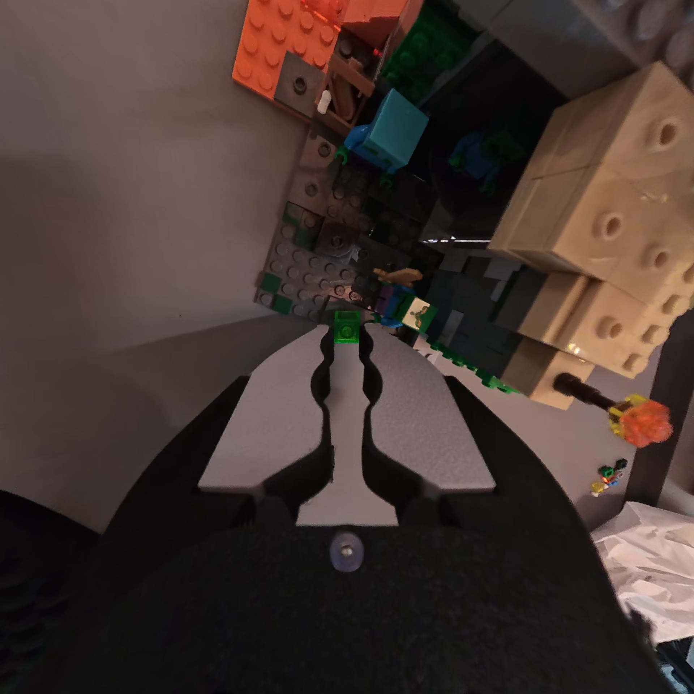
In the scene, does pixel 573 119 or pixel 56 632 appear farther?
pixel 56 632

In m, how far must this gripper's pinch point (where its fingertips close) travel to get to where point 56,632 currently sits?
0.231

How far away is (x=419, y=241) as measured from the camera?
145 millimetres

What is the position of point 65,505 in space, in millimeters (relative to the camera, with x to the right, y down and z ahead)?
(-153, 87, 159)

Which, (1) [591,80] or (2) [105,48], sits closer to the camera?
(1) [591,80]

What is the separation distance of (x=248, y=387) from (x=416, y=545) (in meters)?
0.062

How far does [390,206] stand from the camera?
5.38 inches

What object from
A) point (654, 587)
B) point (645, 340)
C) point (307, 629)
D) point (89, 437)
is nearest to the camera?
point (307, 629)

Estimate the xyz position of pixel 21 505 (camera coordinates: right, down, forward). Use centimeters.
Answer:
(-16.6, 8.1, 14.9)

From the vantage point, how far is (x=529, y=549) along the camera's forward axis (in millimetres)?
53

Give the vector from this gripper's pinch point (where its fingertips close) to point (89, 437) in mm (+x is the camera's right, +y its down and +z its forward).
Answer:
(-132, 55, 5)

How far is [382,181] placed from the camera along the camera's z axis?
0.125 meters

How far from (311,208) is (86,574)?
0.226 metres

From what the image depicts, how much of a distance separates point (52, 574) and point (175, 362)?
129 millimetres

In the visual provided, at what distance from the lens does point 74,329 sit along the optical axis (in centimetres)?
13.2

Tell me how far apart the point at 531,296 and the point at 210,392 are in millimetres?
150

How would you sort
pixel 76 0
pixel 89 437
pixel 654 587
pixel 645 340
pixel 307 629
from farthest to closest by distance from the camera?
pixel 654 587 > pixel 89 437 > pixel 76 0 > pixel 645 340 > pixel 307 629

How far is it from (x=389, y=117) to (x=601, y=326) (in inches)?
3.24

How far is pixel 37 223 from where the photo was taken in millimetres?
116

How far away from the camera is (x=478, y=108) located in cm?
9.5

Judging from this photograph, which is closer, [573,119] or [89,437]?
[573,119]

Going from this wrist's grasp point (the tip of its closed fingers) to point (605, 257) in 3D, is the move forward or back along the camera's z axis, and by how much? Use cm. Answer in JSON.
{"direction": "back", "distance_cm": 8.6}

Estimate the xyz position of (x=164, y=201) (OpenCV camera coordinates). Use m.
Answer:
(-0.077, -0.062, 0.123)

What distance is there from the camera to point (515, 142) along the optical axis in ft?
0.303

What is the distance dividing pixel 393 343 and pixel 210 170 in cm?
10.6

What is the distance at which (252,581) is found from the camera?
0.151 ft

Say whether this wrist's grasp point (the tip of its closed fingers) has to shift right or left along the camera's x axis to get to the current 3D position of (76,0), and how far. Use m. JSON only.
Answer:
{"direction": "left", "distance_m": 0.092}
